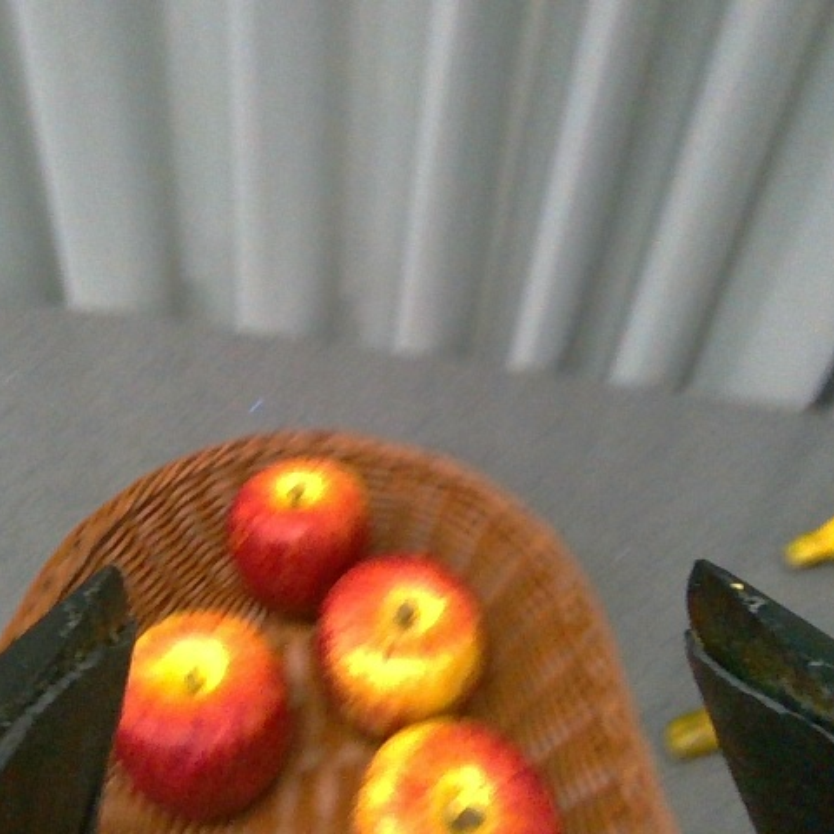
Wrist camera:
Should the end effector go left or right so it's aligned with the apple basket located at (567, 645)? right
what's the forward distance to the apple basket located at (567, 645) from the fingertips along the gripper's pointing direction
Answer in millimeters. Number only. 124
